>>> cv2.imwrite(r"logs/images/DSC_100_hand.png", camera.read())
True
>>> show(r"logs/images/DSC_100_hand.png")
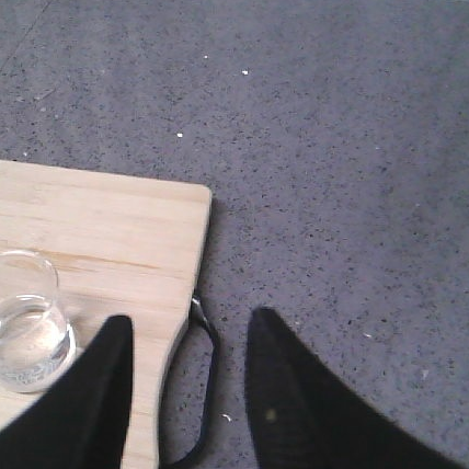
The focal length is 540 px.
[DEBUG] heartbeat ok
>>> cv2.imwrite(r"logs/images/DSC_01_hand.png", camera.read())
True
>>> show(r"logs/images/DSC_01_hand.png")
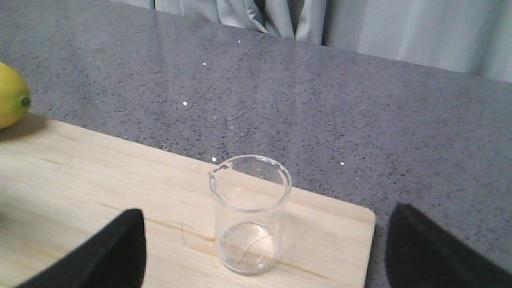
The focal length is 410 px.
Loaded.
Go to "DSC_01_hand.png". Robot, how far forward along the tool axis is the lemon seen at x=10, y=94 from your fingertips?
23.1 centimetres
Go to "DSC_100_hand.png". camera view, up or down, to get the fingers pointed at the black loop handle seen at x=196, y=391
down
